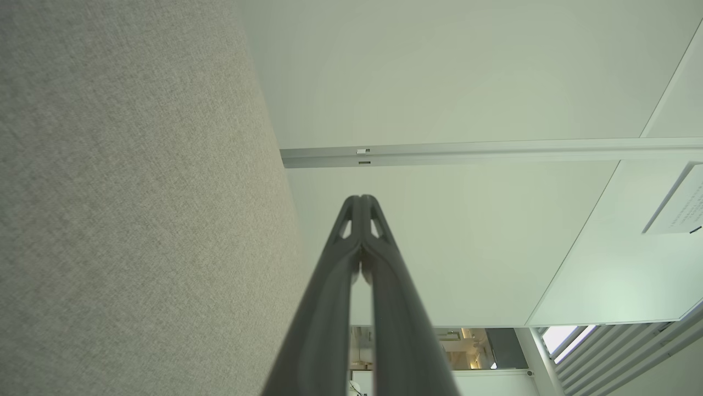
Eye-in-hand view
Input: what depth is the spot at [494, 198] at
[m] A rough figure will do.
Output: The distance from the camera to the spot at [494, 198] is 0.83m.
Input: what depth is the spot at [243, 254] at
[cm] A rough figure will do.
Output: The range from the camera to the spot at [243, 254] is 28cm.
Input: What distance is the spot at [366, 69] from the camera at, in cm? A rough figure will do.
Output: The spot at [366, 69] has a depth from the camera of 63cm.
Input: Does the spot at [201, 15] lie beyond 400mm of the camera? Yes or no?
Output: No
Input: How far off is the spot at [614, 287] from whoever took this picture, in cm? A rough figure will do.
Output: The spot at [614, 287] has a depth from the camera of 102cm.
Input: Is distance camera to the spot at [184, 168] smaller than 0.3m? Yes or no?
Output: Yes
